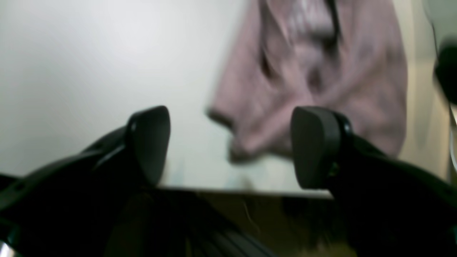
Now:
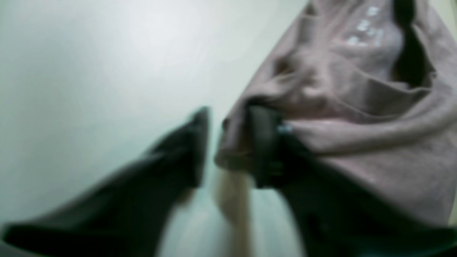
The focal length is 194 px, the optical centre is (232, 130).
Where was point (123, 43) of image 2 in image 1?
out of view
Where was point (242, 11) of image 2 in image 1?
out of view
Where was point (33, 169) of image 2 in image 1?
out of view
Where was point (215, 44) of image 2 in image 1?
out of view
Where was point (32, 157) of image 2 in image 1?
out of view
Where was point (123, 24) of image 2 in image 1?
out of view
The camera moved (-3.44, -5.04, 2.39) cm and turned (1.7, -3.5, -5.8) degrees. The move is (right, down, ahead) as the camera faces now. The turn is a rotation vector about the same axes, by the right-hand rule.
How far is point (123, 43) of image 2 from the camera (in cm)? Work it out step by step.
Same point in image 1: out of view, so can't triangulate
Depth ≈ 10.1 cm
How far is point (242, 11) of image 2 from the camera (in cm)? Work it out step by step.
Same point in image 1: out of view, so can't triangulate
Depth ≈ 13.7 cm
